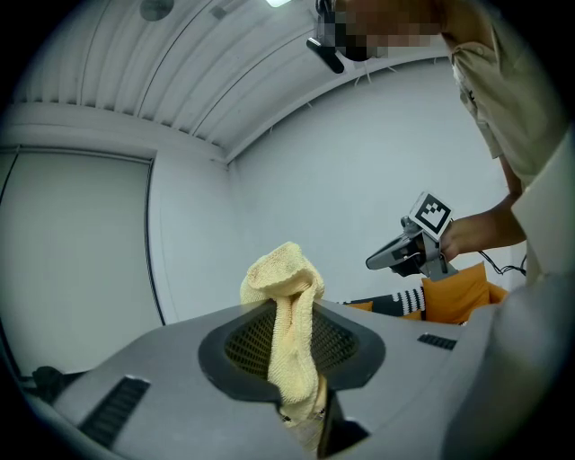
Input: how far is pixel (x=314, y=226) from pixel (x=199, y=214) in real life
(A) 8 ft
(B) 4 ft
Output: (B) 4 ft
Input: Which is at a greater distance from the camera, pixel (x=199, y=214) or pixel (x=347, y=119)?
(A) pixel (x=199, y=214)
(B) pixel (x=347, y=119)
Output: (A) pixel (x=199, y=214)
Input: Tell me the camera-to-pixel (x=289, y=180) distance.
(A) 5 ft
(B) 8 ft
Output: (A) 5 ft
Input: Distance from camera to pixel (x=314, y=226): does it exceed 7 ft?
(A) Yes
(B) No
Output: (B) No
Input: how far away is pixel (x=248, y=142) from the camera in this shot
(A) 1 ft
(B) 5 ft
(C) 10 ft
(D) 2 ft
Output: (B) 5 ft
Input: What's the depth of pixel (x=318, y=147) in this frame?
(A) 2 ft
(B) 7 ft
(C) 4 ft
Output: (C) 4 ft
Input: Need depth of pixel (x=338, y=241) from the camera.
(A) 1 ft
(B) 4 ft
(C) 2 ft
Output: (B) 4 ft
